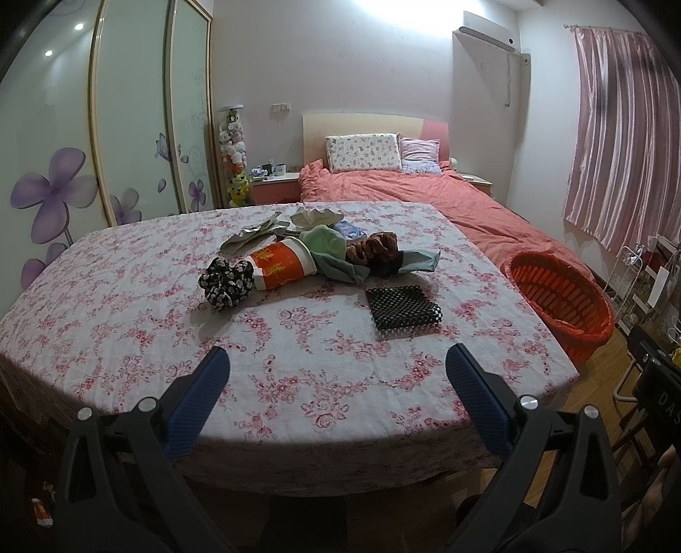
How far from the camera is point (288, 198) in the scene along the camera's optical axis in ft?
7.19

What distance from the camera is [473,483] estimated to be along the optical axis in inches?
24.65

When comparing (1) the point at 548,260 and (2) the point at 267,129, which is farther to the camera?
(2) the point at 267,129

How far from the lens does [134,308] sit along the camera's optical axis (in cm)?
30.8

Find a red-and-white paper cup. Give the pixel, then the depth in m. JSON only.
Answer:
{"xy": [283, 264], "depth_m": 0.347}

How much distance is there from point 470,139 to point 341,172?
163.8 centimetres

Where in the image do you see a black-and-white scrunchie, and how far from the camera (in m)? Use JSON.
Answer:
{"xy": [226, 283], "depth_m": 0.295}

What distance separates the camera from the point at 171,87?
3.692ft

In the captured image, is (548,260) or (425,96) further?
(425,96)

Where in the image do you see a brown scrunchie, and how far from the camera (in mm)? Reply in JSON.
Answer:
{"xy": [377, 249], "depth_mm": 352}

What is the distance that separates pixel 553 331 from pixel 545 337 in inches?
2.19

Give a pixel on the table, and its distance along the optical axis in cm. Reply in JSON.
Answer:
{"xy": [128, 332], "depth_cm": 26.6}

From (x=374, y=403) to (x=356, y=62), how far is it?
2.75 metres

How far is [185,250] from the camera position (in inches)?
17.95

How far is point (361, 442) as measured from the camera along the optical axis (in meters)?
0.19

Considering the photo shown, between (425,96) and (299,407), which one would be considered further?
(425,96)

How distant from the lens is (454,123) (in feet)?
7.56

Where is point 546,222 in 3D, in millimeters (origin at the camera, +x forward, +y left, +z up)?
(2270, -2385, 638)

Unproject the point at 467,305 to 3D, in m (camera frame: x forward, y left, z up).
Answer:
(0.329, -0.176, -0.038)

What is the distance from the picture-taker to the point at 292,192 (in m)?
2.17

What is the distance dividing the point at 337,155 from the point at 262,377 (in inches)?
87.38
